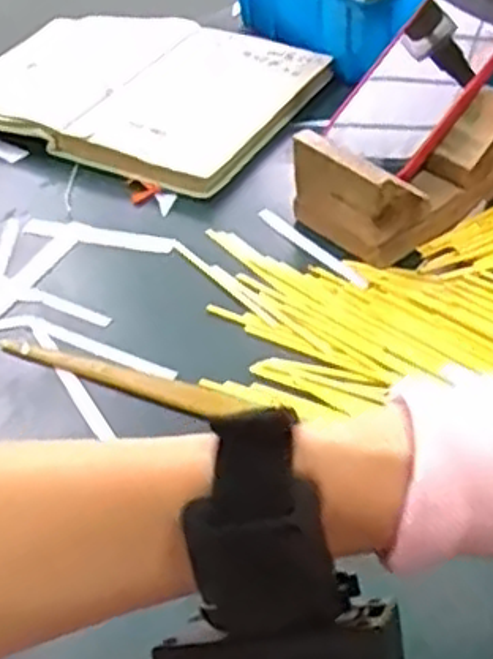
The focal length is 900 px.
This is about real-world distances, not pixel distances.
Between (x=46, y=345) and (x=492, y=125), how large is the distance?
32.3 centimetres

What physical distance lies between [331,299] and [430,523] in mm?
332

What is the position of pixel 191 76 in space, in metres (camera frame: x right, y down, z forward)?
(-0.045, -0.209, 0.728)

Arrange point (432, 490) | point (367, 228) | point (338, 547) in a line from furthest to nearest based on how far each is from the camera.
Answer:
point (367, 228) > point (338, 547) > point (432, 490)

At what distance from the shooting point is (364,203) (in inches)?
21.14

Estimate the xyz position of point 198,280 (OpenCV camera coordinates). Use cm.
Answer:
(-3.1, -3.1, 57.3)

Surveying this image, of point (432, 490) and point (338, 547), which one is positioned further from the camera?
point (338, 547)

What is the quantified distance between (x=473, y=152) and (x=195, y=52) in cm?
27.7

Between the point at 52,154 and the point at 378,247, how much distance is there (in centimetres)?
27.8

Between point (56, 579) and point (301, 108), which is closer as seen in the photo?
point (56, 579)

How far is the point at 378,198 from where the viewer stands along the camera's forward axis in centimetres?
53.7

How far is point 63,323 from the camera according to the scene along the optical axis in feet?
1.830

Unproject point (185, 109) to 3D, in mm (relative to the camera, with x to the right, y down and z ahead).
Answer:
(-48, -174, 699)

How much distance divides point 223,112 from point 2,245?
0.666 ft

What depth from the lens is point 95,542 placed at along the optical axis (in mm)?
242

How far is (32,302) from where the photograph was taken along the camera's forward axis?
0.569 metres

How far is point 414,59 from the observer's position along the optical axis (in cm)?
69.5

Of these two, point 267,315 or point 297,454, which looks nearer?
point 297,454

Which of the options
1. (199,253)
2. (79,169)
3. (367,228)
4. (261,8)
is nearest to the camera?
(367,228)

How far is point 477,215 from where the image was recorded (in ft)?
1.966

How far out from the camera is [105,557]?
9.66 inches

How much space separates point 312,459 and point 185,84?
541 mm

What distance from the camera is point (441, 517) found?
0.755 ft
